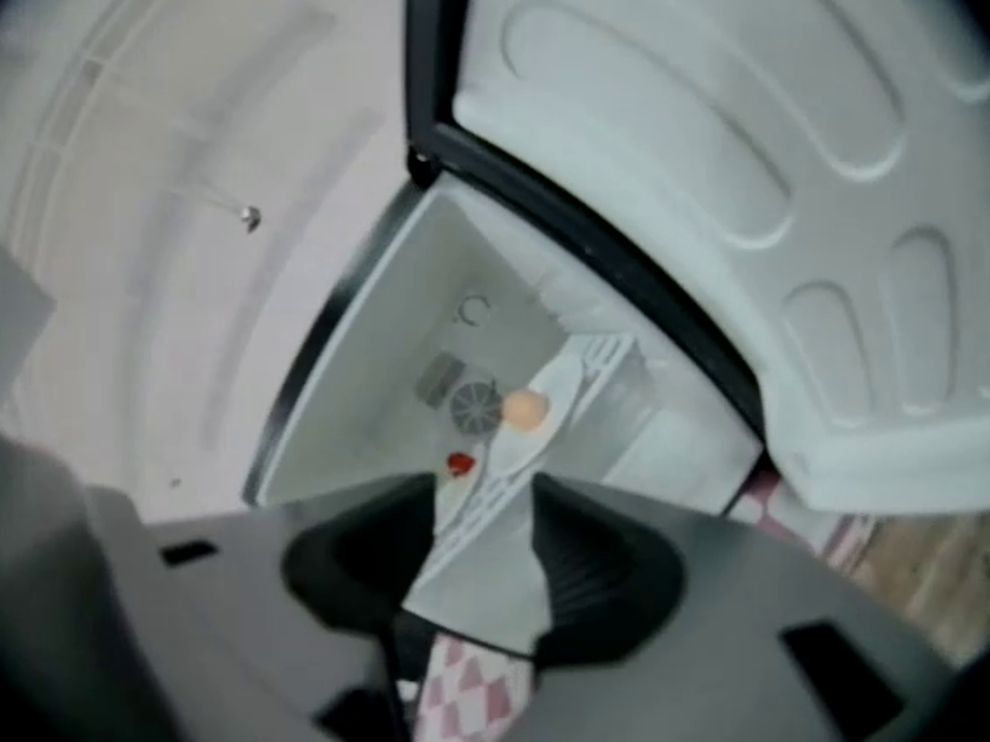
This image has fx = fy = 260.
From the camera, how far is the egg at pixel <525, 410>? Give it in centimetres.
23.9 cm

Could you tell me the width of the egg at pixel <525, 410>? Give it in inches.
1.6 in

